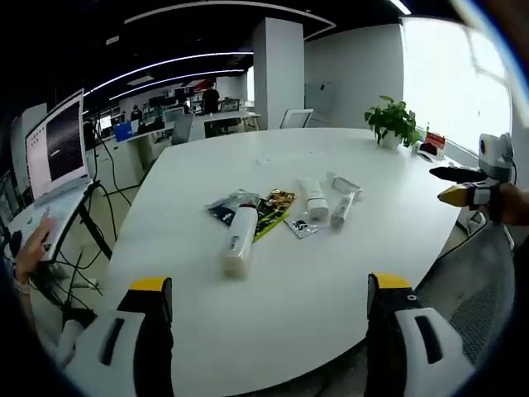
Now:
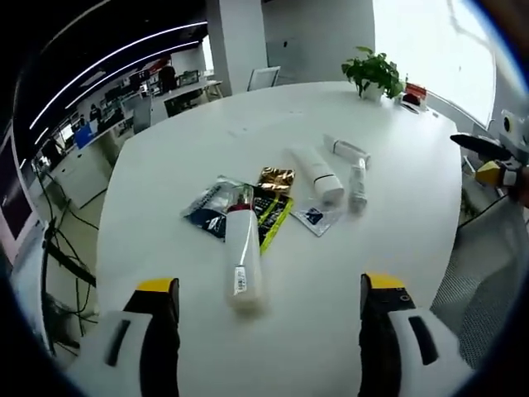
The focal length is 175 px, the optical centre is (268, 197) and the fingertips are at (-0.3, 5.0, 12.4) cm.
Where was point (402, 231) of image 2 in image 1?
[374, 248]
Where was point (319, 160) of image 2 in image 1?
[317, 189]
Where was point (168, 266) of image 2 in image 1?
[182, 240]
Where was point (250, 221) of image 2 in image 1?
[252, 215]
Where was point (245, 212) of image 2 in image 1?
[250, 209]
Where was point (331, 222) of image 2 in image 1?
[313, 230]
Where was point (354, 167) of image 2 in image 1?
[343, 196]
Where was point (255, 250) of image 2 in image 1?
[250, 232]
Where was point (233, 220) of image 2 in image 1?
[240, 213]
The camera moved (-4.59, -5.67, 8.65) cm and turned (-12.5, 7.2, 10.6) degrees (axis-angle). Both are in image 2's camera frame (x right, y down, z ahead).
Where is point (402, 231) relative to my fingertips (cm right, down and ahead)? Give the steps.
In image 1: (374, 248)
Lens distortion: too large to triangulate
Depth ≈ 21.9 cm
Right of the camera ≈ 21.9 cm
Down from the camera ≈ 5.4 cm
From the fingertips = (right, down, depth) − fingertips = (21.9, 5.4, 21.9) − (-0.3, 5.0, 12.4) = (22.2, 0.4, 9.5) cm
Between the fingers? no
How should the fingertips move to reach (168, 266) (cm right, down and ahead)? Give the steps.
In image 1: (182, 240)
Lens distortion: too large to triangulate
Depth ≈ 21.5 cm
Right of the camera ≈ -14.9 cm
Down from the camera ≈ 10.2 cm
From the fingertips = (right, down, depth) − fingertips = (-14.9, 10.2, 21.5) − (-0.3, 5.0, 12.4) = (-14.6, 5.2, 9.1) cm
Between the fingers? no
